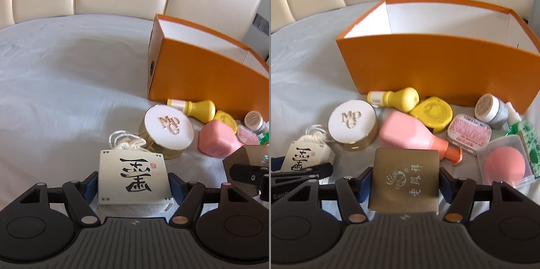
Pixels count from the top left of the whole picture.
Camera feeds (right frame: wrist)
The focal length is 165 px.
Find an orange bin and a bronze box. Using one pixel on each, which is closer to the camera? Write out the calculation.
Orange bin: at (443, 71), depth ≈ 20.3 cm
Bronze box: at (405, 180), depth ≈ 11.9 cm
Depths: 11.9 < 20.3
Closer to the camera: bronze box
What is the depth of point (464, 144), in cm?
20.0
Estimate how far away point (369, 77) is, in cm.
24.6
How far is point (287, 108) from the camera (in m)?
0.30
